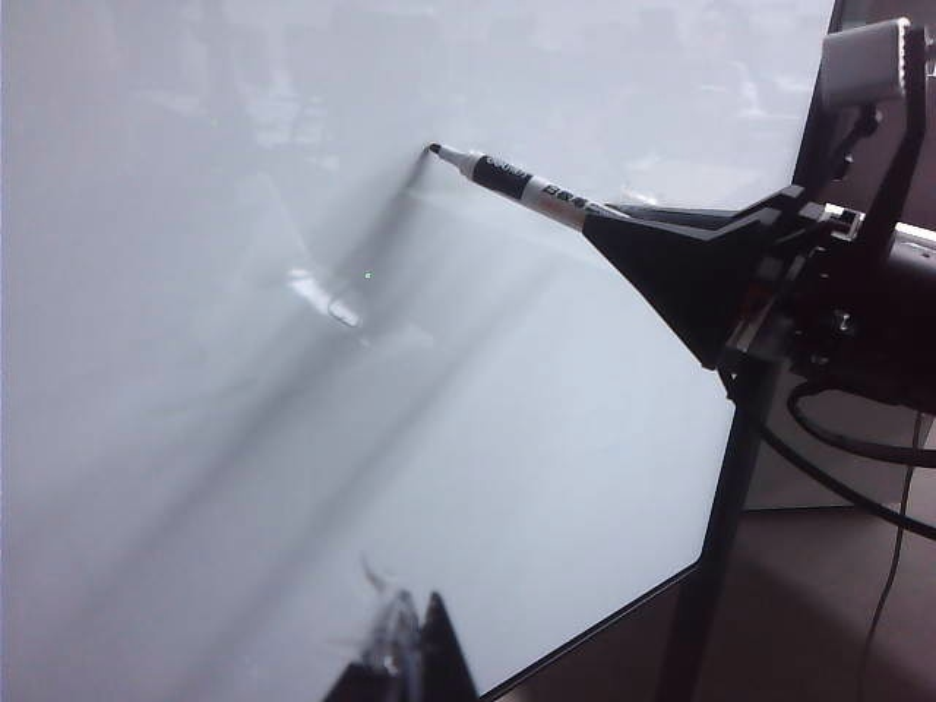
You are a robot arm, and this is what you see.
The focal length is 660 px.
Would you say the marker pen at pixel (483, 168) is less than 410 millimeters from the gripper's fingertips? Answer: yes
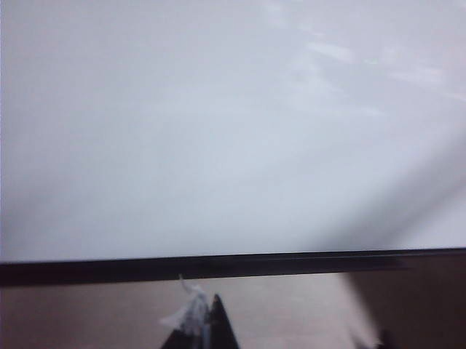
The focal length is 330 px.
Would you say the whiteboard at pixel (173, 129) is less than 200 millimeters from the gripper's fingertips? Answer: no
